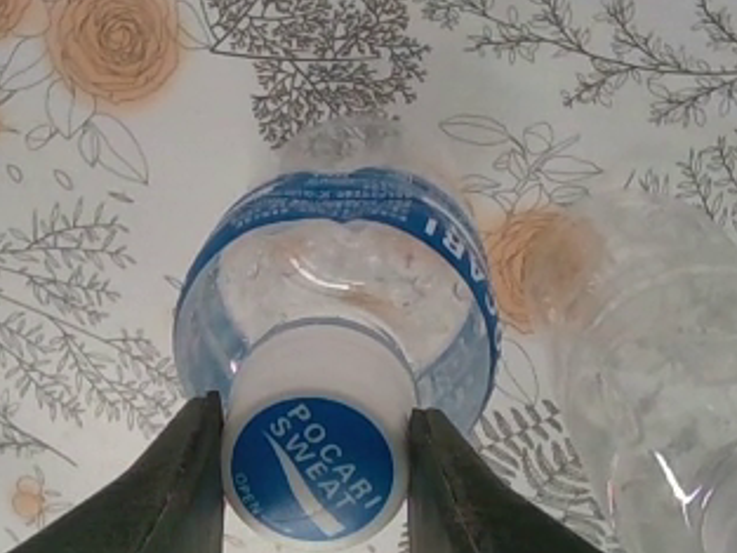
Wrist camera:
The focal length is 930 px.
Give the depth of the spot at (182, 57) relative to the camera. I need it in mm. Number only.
276

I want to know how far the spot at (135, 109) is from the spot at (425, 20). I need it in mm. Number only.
91

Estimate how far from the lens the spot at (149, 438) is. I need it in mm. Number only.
311

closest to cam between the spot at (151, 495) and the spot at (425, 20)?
spot at (151, 495)

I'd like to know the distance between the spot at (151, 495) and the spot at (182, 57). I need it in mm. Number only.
201

